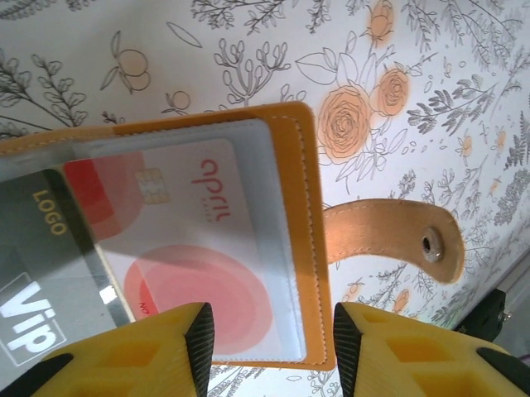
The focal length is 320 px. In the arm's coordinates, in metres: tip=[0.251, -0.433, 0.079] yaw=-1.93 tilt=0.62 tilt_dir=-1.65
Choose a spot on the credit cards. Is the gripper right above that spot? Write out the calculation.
Credit cards: at (149, 189)
Where the gripper would land: (245, 291)
Gap right in the picture: about -0.023 m
Gap up in the picture: about 0.036 m
Picture right, in the arm's axes = (cos(yaw), sin(yaw)) = (cos(-1.93), sin(-1.93)) = (-0.352, -0.936)
Picture up, in the arm's axes = (-sin(yaw), cos(yaw)) = (0.936, -0.352)
Move = gap right * picture right + gap up * picture up = -0.023 * (-0.352, -0.936) + 0.036 * (0.936, -0.352) = (0.042, 0.009) m
New position = tip + move = (0.251, -0.433) + (0.042, 0.009) = (0.293, -0.424) m
Distance to move = sqrt(0.042^2 + 0.009^2) = 0.043 m
Lined up (within 0.02 m)? 0.043 >= 0.02, so no
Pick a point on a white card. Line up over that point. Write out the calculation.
White card: at (207, 255)
Where the gripper would land: (245, 291)
Gap right in the picture: about -0.009 m
Gap up in the picture: about 0.013 m
Picture right, in the arm's axes = (cos(yaw), sin(yaw)) = (cos(-1.93), sin(-1.93)) = (-0.352, -0.936)
Picture up, in the arm's axes = (-sin(yaw), cos(yaw)) = (0.936, -0.352)
Move = gap right * picture right + gap up * picture up = -0.009 * (-0.352, -0.936) + 0.013 * (0.936, -0.352) = (0.015, 0.004) m
New position = tip + move = (0.251, -0.433) + (0.015, 0.004) = (0.266, -0.429) m
Distance to move = sqrt(0.015^2 + 0.004^2) = 0.016 m
Lined up already (within 0.02 m)? 0.016 < 0.02, so yes
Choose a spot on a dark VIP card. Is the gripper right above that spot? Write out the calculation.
Dark VIP card: at (37, 281)
Where the gripper would land: (245, 291)
Gap right in the picture: about -0.056 m
Gap up in the picture: about 0.008 m
Picture right, in the arm's axes = (cos(yaw), sin(yaw)) = (cos(-1.93), sin(-1.93)) = (-0.352, -0.936)
Picture up, in the arm's axes = (-sin(yaw), cos(yaw)) = (0.936, -0.352)
Move = gap right * picture right + gap up * picture up = -0.056 * (-0.352, -0.936) + 0.008 * (0.936, -0.352) = (0.027, 0.050) m
New position = tip + move = (0.251, -0.433) + (0.027, 0.050) = (0.278, -0.383) m
Distance to move = sqrt(0.027^2 + 0.050^2) = 0.057 m
Lined up (within 0.02 m)? 0.057 >= 0.02, so no
